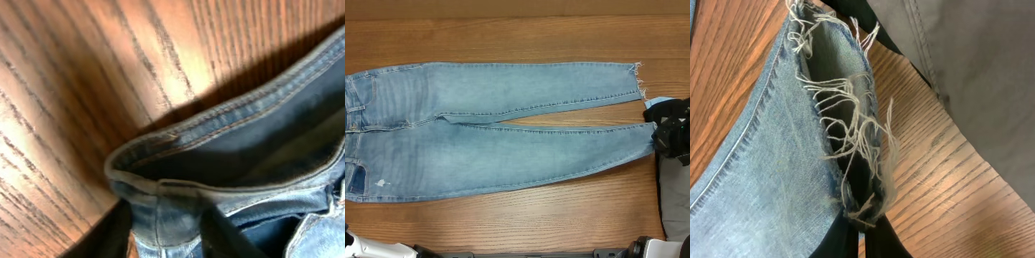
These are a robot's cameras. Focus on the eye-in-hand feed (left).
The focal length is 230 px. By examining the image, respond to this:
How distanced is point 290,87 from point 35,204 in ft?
0.367

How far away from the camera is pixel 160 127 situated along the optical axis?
90mm

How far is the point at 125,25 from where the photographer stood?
0.243 ft

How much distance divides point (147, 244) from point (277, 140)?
2.91 inches

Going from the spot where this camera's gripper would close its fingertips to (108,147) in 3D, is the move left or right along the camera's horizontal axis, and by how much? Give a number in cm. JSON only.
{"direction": "left", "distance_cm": 2.1}

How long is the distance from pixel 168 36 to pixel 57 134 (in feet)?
0.169

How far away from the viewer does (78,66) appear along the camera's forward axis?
74 mm

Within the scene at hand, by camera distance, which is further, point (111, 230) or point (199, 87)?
point (199, 87)

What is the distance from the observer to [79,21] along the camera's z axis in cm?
6.9

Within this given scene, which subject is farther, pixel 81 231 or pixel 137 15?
pixel 81 231

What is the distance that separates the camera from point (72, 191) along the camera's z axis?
9.3cm

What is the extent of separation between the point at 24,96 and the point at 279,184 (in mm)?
109

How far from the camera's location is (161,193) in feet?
0.285

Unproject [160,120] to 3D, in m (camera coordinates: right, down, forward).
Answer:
(-0.005, -0.003, 0.089)

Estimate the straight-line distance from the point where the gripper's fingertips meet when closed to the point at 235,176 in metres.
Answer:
0.036

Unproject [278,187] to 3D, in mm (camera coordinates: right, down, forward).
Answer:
(49, 27, 108)

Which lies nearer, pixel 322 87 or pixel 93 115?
pixel 93 115

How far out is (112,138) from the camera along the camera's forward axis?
3.42 inches

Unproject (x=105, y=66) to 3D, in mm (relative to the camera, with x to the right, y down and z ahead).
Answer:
(-22, -21, 76)

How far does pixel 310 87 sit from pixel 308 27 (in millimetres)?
24

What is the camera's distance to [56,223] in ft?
0.319

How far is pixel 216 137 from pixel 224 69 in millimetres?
27

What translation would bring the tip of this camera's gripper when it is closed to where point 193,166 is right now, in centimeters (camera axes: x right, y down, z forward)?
(1.2, -1.8, 0.3)

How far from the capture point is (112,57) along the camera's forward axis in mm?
76
